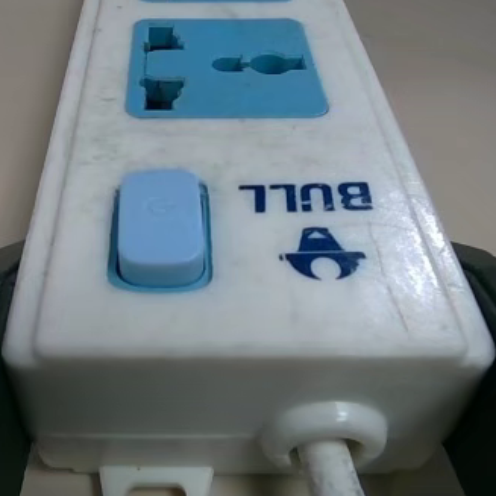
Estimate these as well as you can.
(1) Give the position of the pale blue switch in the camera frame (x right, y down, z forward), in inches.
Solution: (0.0, -0.1, 3.0)
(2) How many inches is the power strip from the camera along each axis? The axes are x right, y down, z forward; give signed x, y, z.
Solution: (0.4, 0.4, 2.8)
